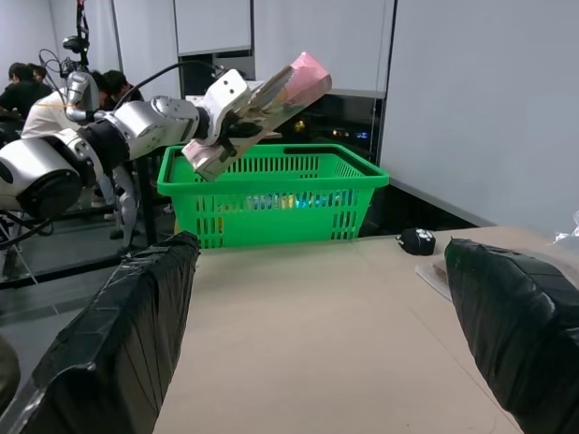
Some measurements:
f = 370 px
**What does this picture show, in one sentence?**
A robot arm holds a pinkish package above a green plastic basket on a table, with the camera's own dark gripper fingers in the foreground.

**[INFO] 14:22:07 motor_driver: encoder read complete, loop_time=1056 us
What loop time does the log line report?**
1056 us

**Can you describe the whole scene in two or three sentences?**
A white and black robot arm reaches in from the left, gripping a pink and brownish package over a green basket on a pale tabletop. Two black-wrapped gripper fingers frame the view, and a small black object sits near the basket. Behind are light-coloured panels, and a few people are visible at the left.

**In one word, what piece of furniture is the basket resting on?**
Table

**Along the viewing direction, how far away is the point near x=289, y=85, in m? Number only.**
0.514

